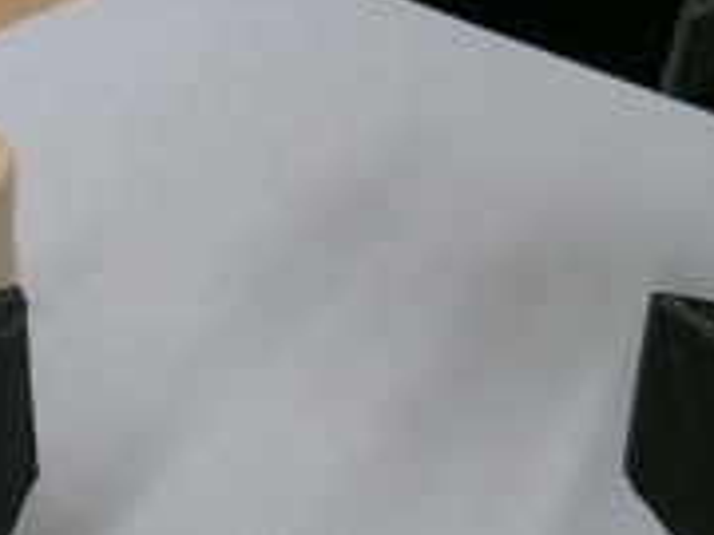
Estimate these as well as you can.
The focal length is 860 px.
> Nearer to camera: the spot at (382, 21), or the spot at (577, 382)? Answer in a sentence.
Of the two, the spot at (382, 21) and the spot at (577, 382), the one nearest the camera is the spot at (577, 382).
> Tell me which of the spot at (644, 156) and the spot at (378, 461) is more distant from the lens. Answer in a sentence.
Of the spot at (644, 156) and the spot at (378, 461), the more distant from the viewpoint is the spot at (644, 156).
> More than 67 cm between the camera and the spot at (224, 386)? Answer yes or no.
no
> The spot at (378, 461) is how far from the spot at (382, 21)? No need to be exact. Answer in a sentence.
The spot at (378, 461) lies at a distance from the spot at (382, 21) of about 34 cm.
